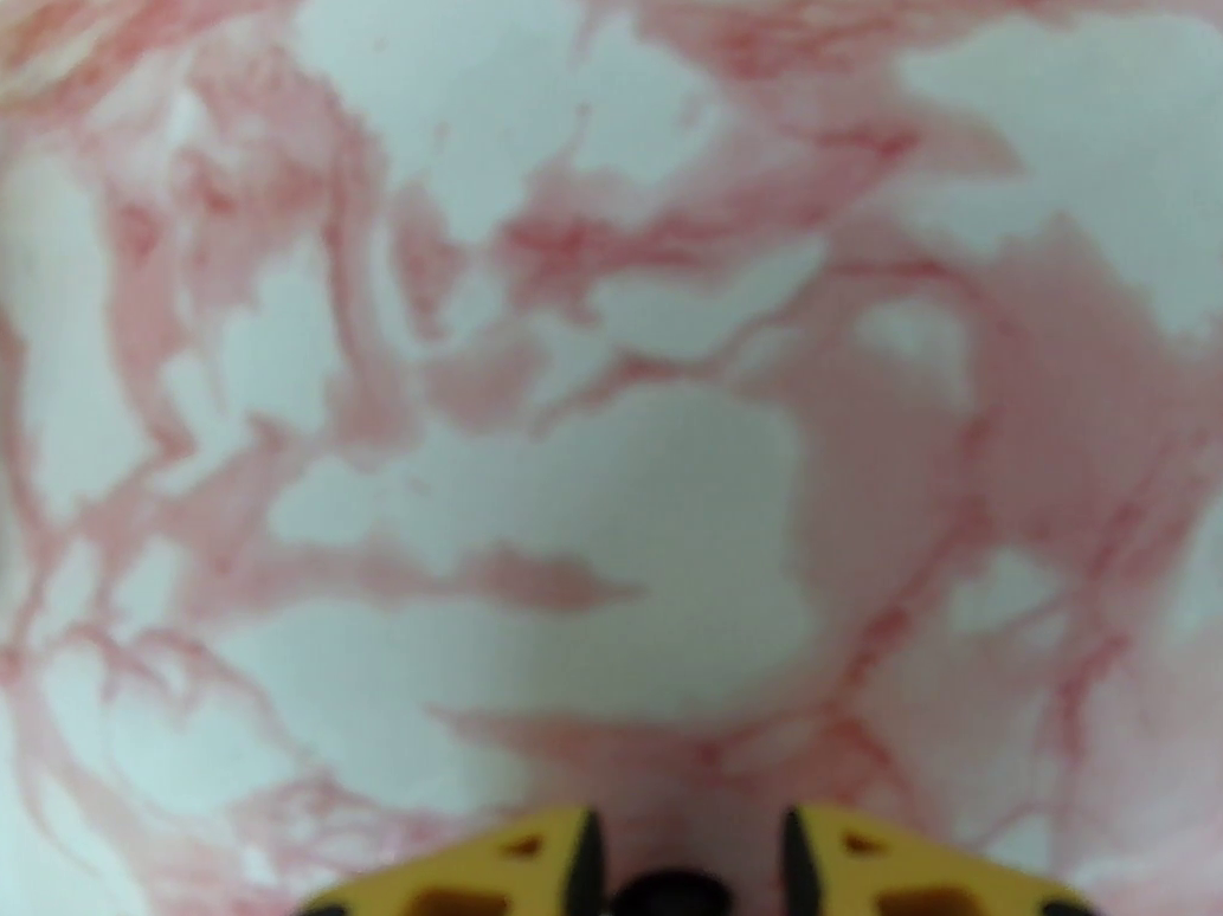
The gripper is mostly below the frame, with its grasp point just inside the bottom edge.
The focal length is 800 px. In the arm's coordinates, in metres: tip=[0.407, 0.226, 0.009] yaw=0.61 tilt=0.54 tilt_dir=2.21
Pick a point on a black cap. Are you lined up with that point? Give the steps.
Black cap: at (670, 915)
Spot straight below the gripper: (713, 821)
Gap right in the picture: about -0.005 m
Gap up in the picture: about -0.011 m
Picture right, in the arm's axes = (cos(yaw), sin(yaw)) = (cos(0.61), sin(0.61)) = (0.820, 0.573)
Picture up, in the arm's axes = (-sin(yaw), cos(yaw)) = (-0.573, 0.820)
Move = gap right * picture right + gap up * picture up = -0.005 * (0.820, 0.573) + (-0.011) * (-0.573, 0.820) = (0.002, -0.012) m
Target = tip + move = (0.407, 0.226) + (0.002, -0.012) = (0.409, 0.214) m
Length of the move = sqrt(0.002^2 + (-0.012)^2) = 0.012 m
Lined up (within 0.02 m)? 0.012 < 0.02, so yes
